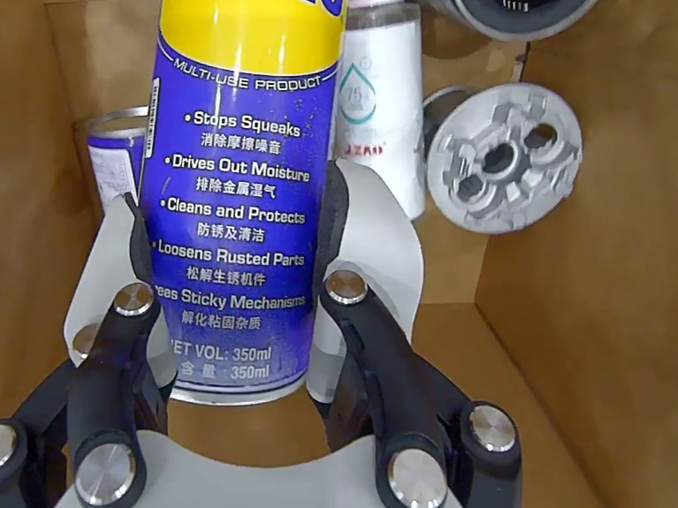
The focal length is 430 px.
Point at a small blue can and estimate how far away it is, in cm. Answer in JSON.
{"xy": [116, 148], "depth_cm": 17.1}
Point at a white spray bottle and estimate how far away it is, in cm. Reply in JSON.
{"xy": [379, 87], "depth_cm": 16.5}
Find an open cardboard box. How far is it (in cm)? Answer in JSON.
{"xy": [621, 178], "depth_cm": 13.6}
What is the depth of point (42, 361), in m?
0.175
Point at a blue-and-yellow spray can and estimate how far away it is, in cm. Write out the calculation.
Location: (249, 87)
Opposite edges: (150, 91), (332, 112)
Apparent size = √((332 - 150)² + (112 - 91)²) = 183 px
Actual size ≈ 5.7 cm
Distance from the camera = focal length · actual size / apparent size = 430 · 5.7 / 183 = 13.4 cm
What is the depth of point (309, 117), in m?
0.130
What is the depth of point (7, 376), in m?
0.155
